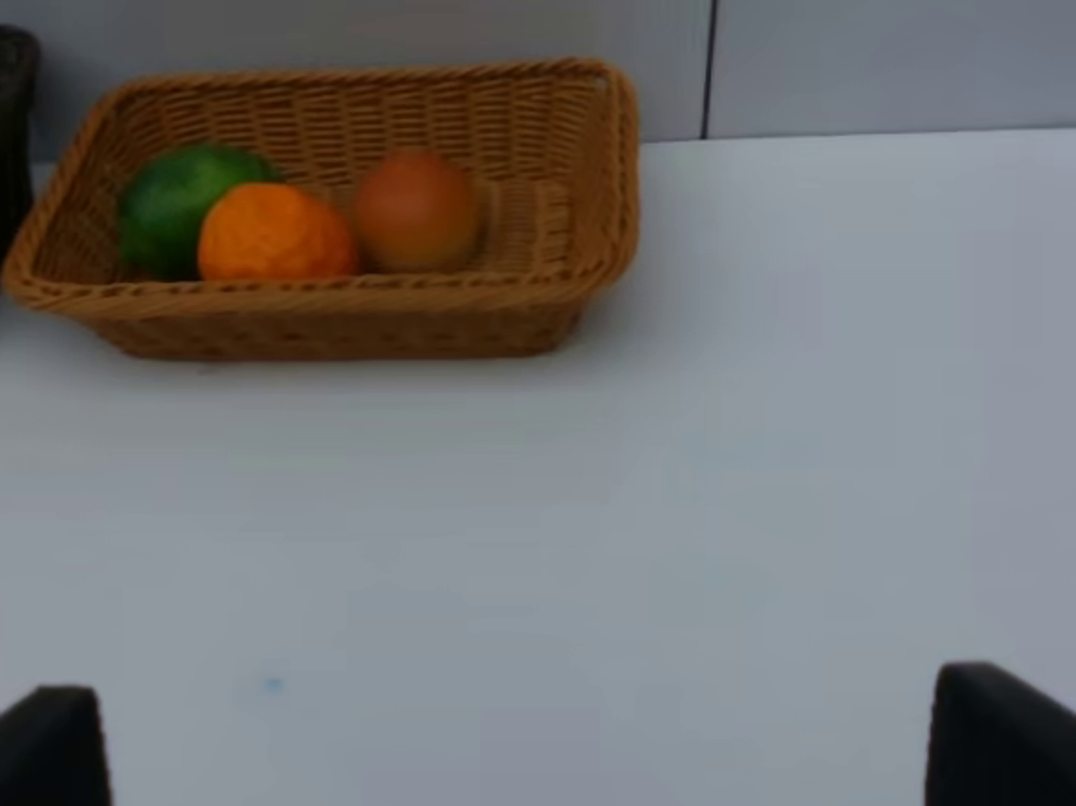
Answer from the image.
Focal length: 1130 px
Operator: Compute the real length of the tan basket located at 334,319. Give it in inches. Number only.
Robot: 11.2
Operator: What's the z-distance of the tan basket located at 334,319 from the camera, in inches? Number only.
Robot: 20.3
